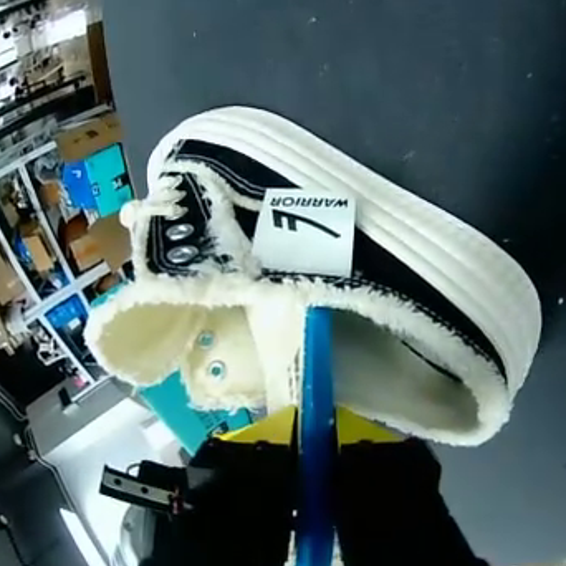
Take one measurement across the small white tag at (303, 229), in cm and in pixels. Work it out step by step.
Physical span ≈ 3.4 cm
Endpoints: (257, 225), (352, 235)
Apparent span = √((352 − 257)² + (235 − 225)²) = 96 px
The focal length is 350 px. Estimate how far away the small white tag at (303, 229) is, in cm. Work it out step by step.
Distance = focal length × physical span / apparent span = 350 × 3.4 / 96 = 12.4 cm
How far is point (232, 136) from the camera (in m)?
0.16
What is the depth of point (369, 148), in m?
0.14
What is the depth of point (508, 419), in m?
0.15
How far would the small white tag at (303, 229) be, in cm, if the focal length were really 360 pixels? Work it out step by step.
Distance = focal length × physical span / apparent span = 360 × 3.4 / 96 = 12.8 cm
